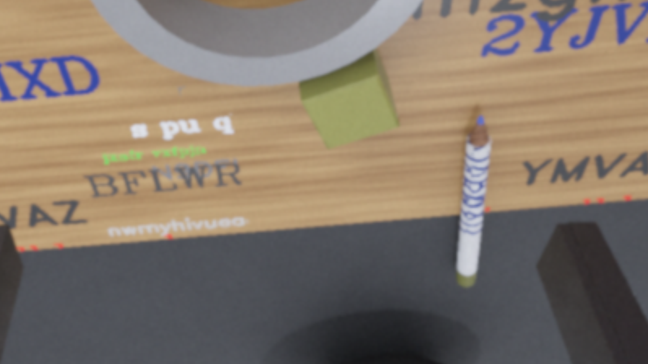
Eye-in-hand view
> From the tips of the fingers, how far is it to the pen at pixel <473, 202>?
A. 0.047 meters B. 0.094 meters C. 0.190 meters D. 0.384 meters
C
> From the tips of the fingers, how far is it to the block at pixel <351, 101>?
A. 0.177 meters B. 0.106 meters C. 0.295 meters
B
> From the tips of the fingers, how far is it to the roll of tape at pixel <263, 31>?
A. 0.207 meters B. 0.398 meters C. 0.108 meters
C
